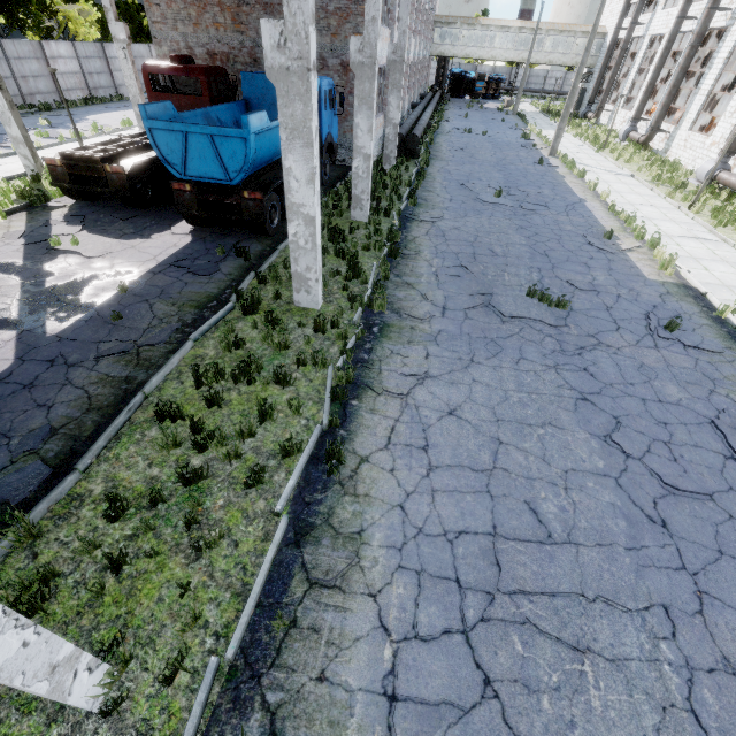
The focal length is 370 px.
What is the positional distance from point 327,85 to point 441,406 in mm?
13814

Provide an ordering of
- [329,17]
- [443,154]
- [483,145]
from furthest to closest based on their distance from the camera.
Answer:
1. [483,145]
2. [443,154]
3. [329,17]

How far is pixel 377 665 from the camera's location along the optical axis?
367 centimetres

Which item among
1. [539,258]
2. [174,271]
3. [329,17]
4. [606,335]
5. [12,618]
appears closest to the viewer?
[12,618]

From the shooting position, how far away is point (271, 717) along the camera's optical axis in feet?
11.0

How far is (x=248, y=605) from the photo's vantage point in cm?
387

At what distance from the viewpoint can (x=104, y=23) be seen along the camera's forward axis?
115ft

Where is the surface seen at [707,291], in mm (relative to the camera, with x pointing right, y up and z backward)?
(9335, 2101, -10109)

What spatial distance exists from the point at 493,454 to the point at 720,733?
11.0 feet

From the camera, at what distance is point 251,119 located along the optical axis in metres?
8.90

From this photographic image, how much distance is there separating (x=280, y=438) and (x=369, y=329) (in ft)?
11.0

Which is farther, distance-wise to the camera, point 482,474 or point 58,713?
point 482,474

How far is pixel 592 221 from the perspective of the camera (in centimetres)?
1455

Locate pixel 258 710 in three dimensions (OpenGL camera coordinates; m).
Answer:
(-1.01, -3.14, -3.38)

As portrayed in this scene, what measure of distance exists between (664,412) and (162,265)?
11740mm

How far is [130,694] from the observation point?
341 centimetres

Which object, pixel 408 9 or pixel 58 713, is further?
pixel 408 9

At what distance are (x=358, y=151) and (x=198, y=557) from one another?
11822mm

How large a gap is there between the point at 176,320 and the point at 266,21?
17.9 feet

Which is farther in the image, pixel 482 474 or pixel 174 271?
pixel 174 271

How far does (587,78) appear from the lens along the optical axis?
141 feet

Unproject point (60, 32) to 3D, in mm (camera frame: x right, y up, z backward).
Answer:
(-26071, 28410, -31188)

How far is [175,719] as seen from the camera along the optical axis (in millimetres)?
3297
